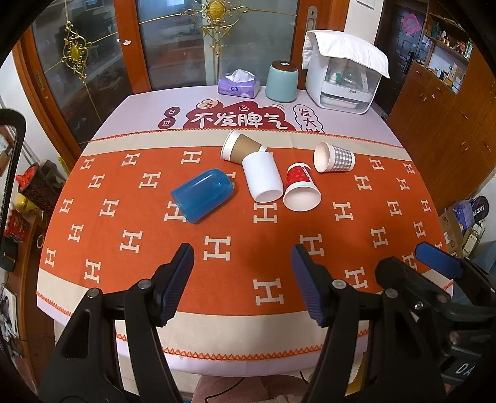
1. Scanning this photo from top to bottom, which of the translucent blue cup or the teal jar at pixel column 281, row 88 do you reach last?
the translucent blue cup
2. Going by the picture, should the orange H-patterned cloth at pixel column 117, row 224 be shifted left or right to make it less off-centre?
right
